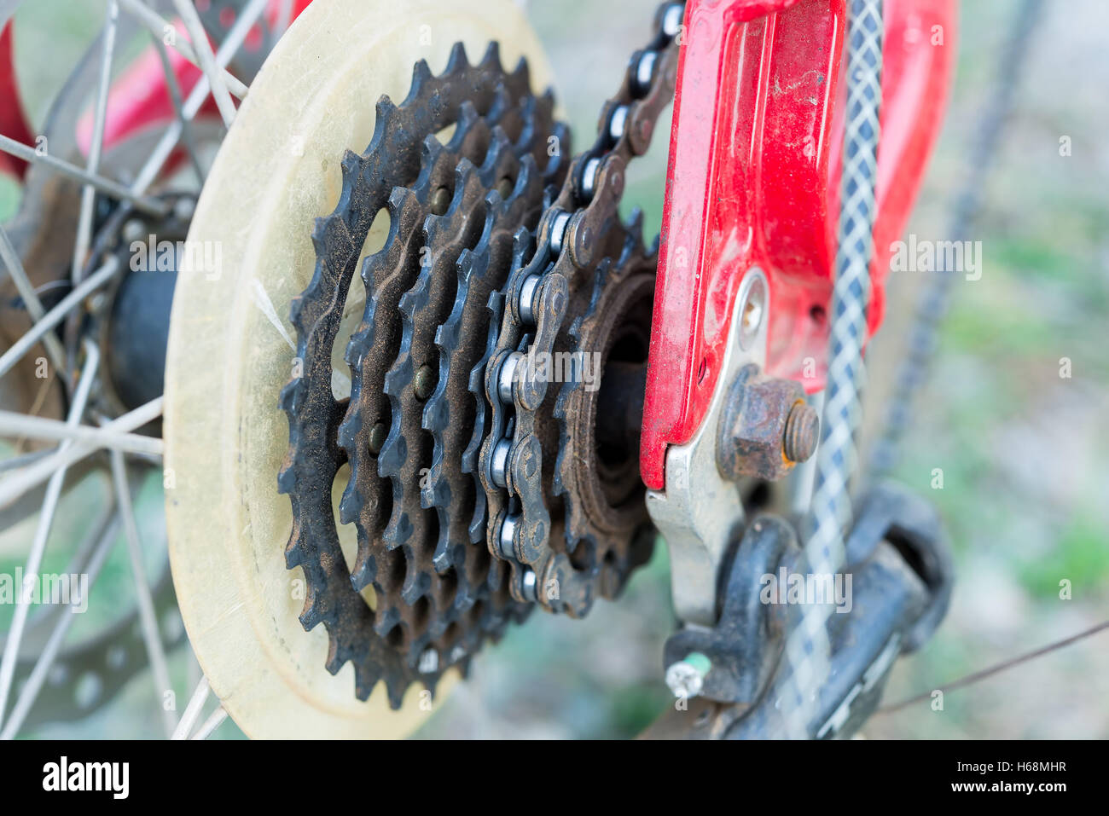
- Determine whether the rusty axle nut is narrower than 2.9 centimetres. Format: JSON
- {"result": true}
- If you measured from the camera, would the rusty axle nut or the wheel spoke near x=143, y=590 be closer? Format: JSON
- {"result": "rusty axle nut"}
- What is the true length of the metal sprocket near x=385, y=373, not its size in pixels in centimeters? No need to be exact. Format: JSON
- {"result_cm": 11}
